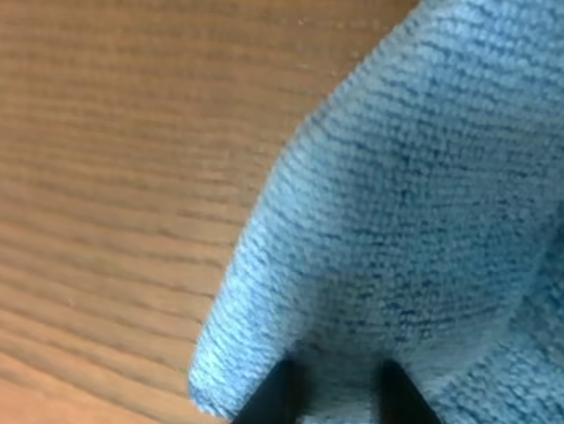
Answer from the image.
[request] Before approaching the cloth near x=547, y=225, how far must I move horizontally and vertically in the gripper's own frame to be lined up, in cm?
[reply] 3.7 cm right; 3.0 cm up
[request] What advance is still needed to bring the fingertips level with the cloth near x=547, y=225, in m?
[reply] 0.006 m
